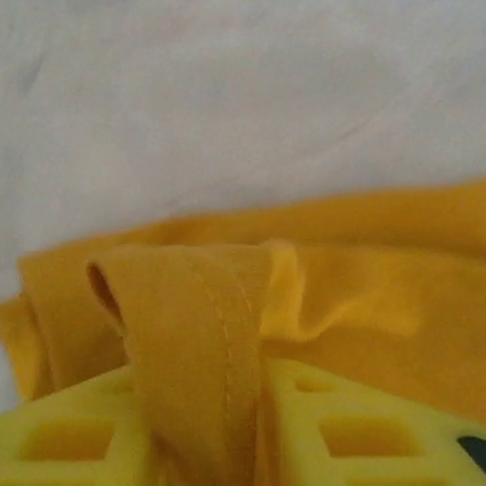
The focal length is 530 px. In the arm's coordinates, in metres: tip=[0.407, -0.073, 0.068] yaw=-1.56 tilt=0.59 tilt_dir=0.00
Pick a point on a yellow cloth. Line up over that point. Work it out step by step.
Yellow cloth: at (483, 301)
Spot straight below the gripper: (215, 387)
Offset right in the picture: about 0.065 m
Offset up in the picture: about 0.011 m
Picture right, in the arm's axes = (cos(yaw), sin(yaw)) = (cos(-1.56), sin(-1.56)) = (0.011, -1.000)
Picture up, in the arm's axes = (-sin(yaw), cos(yaw)) = (1.000, 0.011)
Move = offset right * picture right + offset up * picture up = 0.065 * (0.011, -1.000) + 0.011 * (1.000, 0.011) = (0.012, -0.065) m
Goal = tip + move = (0.407, -0.073) + (0.012, -0.065) = (0.419, -0.138) m
Length of the move = sqrt(0.012^2 + (-0.065)^2) = 0.066 m
Lined up before the move (within 0.02 m)? 0.066 >= 0.02, so no
